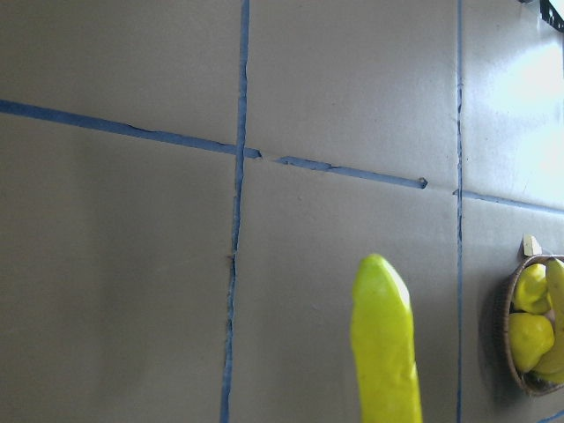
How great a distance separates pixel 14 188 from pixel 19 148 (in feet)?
0.10

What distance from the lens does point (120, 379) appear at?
0.33 m

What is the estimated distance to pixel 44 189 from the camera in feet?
1.02

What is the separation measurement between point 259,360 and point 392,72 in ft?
1.44

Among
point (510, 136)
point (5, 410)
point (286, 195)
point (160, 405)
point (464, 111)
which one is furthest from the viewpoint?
point (510, 136)

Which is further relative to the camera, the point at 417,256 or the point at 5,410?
the point at 417,256

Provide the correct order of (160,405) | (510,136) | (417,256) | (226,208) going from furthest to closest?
(510,136) → (417,256) → (226,208) → (160,405)

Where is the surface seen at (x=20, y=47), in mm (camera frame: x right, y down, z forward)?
(-198, -126, 309)

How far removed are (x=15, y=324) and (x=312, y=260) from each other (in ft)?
0.95

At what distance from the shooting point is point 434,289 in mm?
619

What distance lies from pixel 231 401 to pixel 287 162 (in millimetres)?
254

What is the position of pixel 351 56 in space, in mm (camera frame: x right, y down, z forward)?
(91, -208, 543)

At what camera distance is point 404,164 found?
60.0cm

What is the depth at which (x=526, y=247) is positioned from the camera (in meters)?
0.79

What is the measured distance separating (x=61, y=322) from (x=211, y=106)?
0.23 m

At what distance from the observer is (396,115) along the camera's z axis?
1.954 feet

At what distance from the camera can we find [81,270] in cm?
32.3

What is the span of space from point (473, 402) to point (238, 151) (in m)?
0.56

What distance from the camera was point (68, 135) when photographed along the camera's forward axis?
1.066ft

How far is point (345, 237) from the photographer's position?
0.51 metres

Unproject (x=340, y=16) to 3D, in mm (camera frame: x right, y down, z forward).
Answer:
(76, -259, 537)

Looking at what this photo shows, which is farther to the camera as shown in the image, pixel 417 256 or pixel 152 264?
pixel 417 256

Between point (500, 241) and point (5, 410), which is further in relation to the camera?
point (500, 241)
